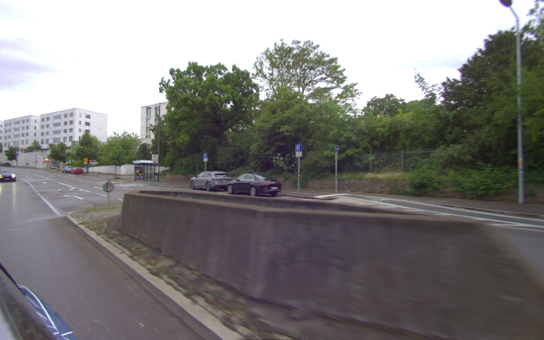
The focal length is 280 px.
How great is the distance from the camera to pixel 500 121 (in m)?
12.5

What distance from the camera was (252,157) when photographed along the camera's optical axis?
2939 centimetres

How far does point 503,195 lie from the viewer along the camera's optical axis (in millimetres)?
13056

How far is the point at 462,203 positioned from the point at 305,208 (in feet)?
23.7

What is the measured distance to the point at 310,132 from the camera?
86.0 ft

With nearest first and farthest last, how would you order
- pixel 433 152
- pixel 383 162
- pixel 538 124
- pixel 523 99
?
pixel 538 124 → pixel 523 99 → pixel 433 152 → pixel 383 162

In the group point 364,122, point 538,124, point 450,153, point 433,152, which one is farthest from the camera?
point 364,122

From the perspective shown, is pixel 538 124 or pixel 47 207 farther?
pixel 47 207

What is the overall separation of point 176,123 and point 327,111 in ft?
77.4

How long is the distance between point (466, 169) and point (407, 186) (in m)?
3.02

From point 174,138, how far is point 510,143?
39.4 meters

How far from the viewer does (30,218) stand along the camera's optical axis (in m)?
10.2

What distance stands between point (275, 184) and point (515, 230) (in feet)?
37.6

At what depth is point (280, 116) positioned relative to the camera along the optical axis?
24.4 m

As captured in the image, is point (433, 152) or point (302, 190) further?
point (302, 190)

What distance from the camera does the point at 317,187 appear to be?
2182 centimetres

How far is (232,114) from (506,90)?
95.7 ft

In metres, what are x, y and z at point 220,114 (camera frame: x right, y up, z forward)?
(-7.48, 8.36, 44.61)

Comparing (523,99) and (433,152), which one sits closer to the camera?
(523,99)

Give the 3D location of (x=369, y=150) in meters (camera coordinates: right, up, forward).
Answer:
(8.25, 1.46, 23.04)

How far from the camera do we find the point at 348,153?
20.6 m

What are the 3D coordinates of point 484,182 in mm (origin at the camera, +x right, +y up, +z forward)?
(10312, -626, 13423)

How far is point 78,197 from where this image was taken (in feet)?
63.3
